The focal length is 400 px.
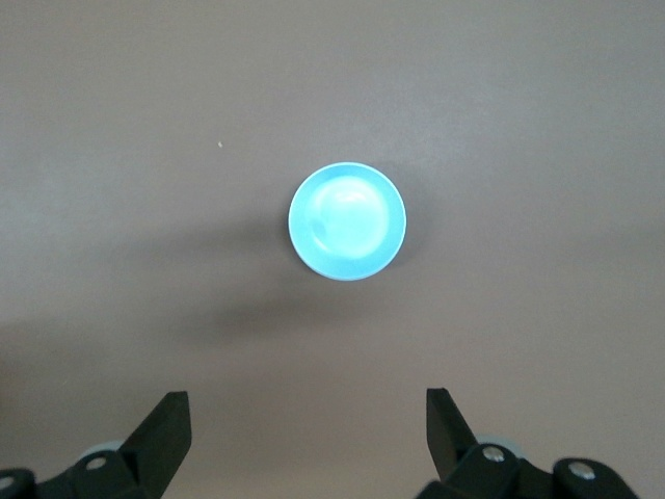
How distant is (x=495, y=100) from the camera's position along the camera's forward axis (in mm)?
428

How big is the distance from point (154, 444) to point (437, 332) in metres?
0.397

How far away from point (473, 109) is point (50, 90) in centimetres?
46.3

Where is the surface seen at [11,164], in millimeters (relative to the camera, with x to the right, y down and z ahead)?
(-368, -98, 453)

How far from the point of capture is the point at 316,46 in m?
0.424

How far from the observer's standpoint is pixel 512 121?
1.415 feet

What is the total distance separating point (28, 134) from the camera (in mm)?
447

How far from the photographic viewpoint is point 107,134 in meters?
0.445

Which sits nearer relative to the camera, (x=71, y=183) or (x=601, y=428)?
(x=71, y=183)

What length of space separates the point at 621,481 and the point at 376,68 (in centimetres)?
41.6

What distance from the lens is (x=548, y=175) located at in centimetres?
43.9

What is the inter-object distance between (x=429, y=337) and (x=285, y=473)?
25.5 cm

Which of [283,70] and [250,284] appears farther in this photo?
[250,284]

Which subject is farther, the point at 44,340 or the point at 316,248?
the point at 44,340

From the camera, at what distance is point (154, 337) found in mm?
483

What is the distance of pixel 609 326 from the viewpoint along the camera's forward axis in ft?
1.529

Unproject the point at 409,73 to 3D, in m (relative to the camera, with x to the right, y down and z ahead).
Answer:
(0.080, -0.189, 0.426)

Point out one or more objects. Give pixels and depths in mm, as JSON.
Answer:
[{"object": "blue bowl", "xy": [347, 220], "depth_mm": 452}]
